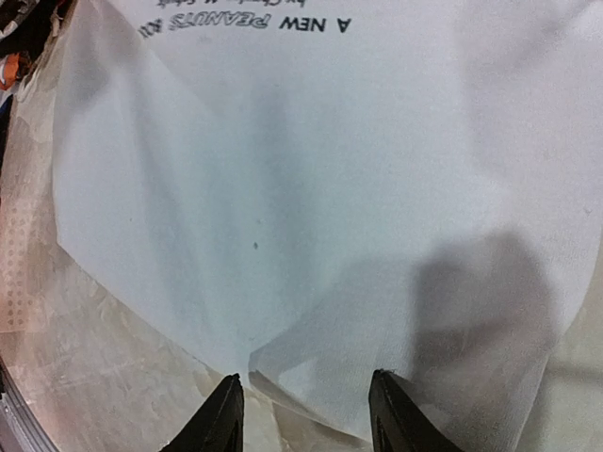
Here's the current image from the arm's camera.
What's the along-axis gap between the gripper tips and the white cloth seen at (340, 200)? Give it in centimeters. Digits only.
3.0
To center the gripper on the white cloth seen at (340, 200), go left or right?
right
